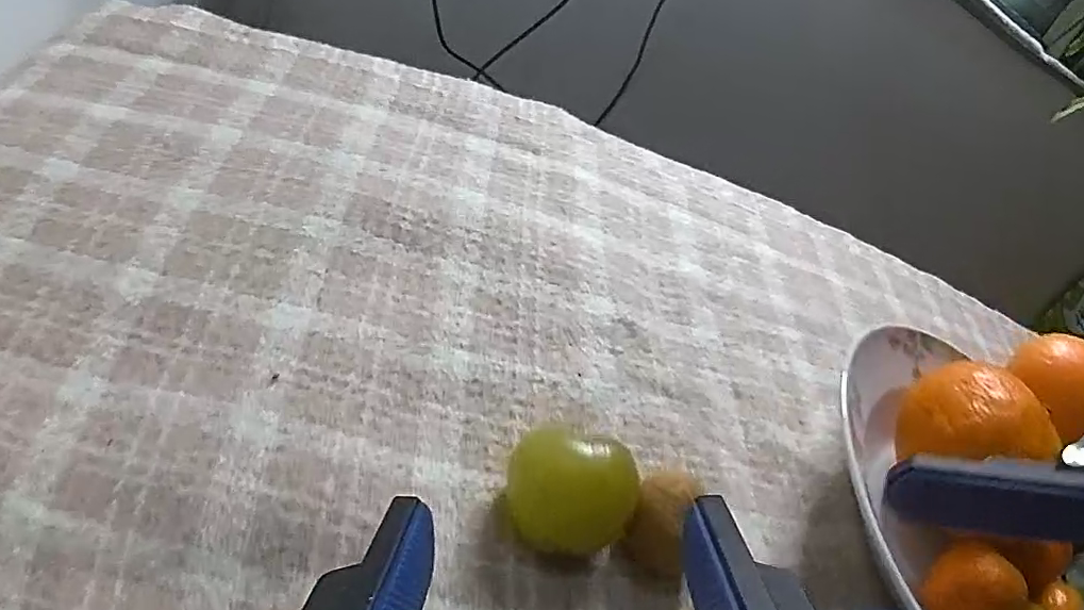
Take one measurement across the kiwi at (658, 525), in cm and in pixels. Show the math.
Physical size ≈ 2.8 cm
Opposite edges: (648, 573), (670, 471)
Apparent size = sqrt((670 - 648)^2 + (573 - 471)^2) = 104 px
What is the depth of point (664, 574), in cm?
16.8
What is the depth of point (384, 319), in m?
0.187
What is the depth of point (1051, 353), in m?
0.220
